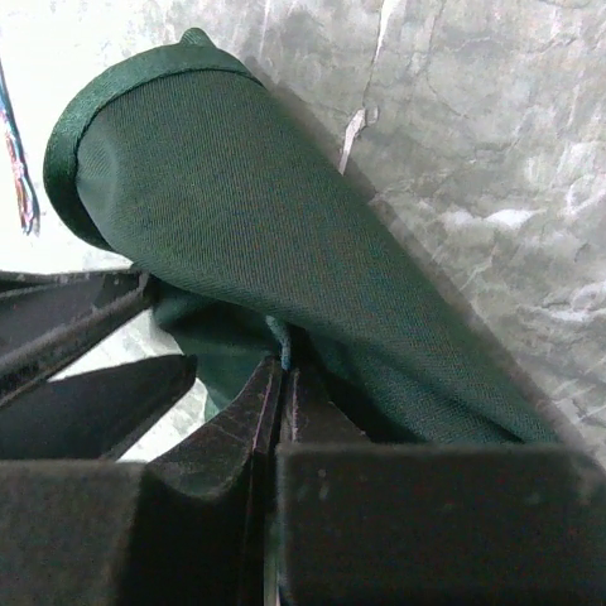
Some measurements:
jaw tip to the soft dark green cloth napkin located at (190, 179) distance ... 2.2 inches
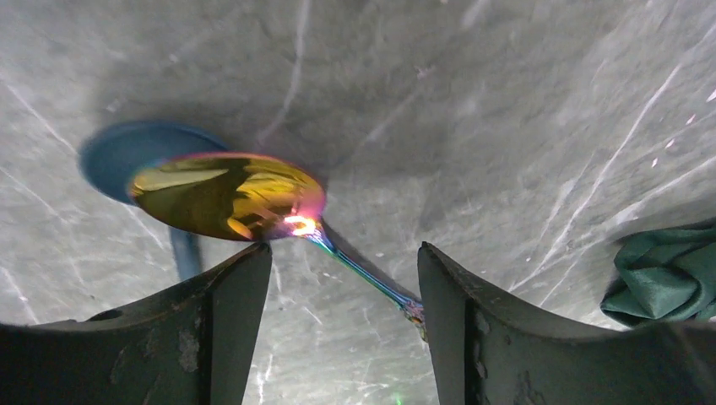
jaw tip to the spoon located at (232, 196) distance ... 2.3 inches
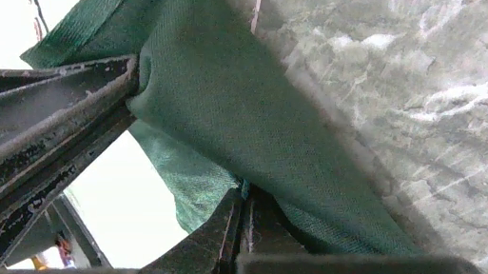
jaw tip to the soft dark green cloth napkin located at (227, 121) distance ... 1.8 inches
